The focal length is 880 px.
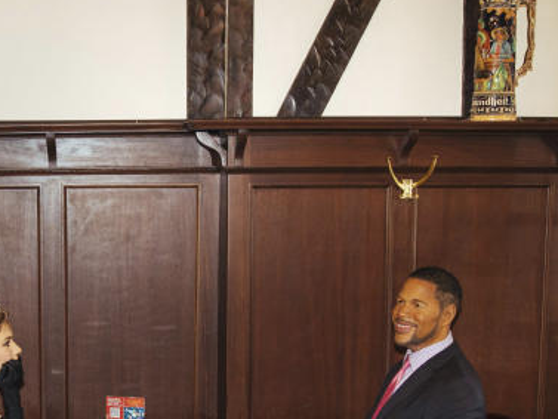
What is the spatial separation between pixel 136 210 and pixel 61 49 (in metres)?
0.78

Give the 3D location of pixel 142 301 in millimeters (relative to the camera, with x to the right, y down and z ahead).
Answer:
(-592, 397, 3768)

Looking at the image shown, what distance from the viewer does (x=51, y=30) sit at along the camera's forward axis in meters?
3.83

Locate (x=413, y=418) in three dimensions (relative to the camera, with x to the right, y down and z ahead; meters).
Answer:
(0.48, 0.76, 3.22)

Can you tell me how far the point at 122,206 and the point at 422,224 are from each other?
1.29 m

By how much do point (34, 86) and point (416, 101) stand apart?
169cm

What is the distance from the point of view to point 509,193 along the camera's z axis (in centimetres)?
401

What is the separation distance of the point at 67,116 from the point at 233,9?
849mm

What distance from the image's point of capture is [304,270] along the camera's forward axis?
380 centimetres

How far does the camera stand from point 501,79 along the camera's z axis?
13.0 ft

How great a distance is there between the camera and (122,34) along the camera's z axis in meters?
3.88

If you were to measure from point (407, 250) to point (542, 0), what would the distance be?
1279 millimetres

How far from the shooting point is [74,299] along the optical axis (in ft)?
12.2

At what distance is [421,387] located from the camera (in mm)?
3249

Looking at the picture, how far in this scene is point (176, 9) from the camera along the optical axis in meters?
3.91

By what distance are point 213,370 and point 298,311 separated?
0.45 metres

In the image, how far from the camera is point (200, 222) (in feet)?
12.5

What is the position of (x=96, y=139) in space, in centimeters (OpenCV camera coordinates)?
(-78, -30, 373)
